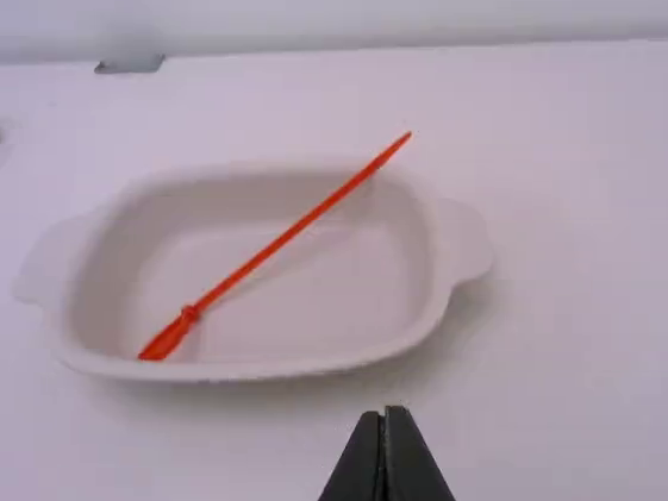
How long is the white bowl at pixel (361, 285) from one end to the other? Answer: 233 mm
